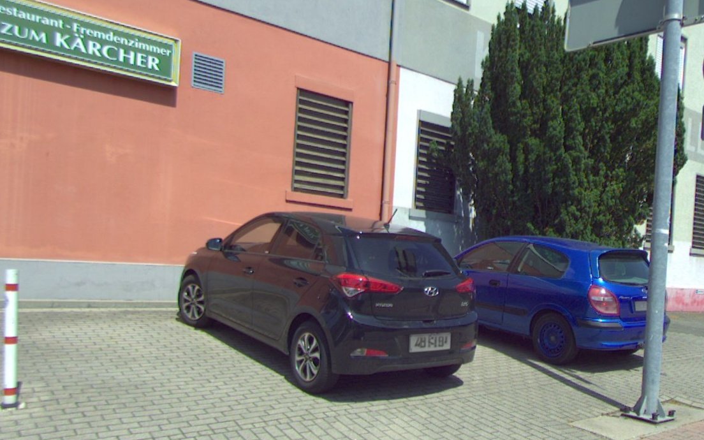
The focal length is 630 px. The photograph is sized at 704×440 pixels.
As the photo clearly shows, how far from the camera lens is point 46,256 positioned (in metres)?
7.99

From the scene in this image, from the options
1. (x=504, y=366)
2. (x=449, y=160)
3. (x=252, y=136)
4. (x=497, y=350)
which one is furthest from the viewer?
(x=449, y=160)

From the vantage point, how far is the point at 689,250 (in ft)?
54.4

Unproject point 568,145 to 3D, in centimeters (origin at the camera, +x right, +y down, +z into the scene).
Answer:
(335, -111, 961)

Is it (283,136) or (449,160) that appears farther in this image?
(449,160)

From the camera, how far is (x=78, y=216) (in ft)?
26.9

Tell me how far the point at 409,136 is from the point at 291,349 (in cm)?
610

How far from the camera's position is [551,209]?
386 inches

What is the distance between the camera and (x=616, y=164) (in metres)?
9.93

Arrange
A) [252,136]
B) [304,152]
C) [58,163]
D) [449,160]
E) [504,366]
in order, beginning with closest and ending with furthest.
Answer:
[504,366]
[58,163]
[252,136]
[304,152]
[449,160]

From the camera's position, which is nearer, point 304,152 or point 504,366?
point 504,366

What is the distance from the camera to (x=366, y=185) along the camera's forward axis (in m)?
10.5

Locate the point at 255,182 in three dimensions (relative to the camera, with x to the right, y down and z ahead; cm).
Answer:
(-138, -51, 951)

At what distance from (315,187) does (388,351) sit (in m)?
5.17

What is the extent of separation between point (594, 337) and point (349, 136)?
5.16 metres

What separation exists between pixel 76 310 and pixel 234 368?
272cm

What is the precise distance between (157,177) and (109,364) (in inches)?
138

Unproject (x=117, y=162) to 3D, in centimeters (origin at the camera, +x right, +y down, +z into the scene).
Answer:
(-294, -68, 846)

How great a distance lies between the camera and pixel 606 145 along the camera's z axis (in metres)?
9.68

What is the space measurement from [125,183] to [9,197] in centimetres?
128

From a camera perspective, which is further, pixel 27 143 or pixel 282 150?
pixel 282 150

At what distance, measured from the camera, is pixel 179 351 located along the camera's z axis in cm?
635

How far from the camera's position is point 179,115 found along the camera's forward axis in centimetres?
892
